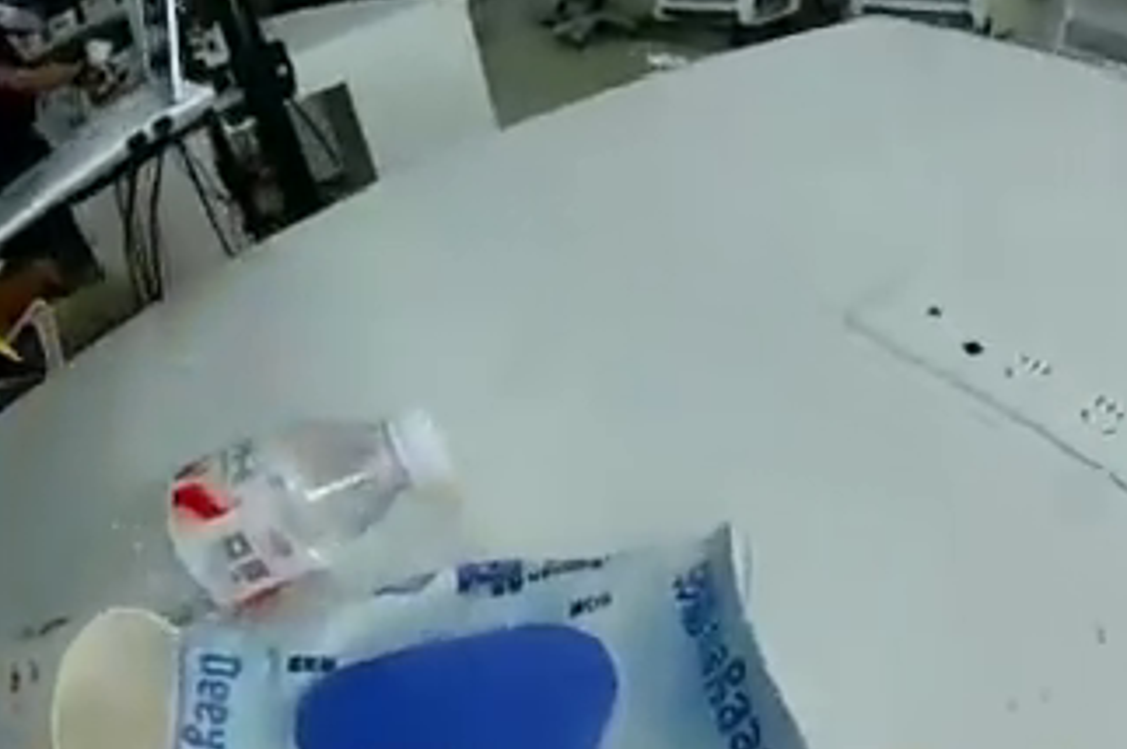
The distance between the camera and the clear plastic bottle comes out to 10 inches.
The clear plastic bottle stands 2 inches high.
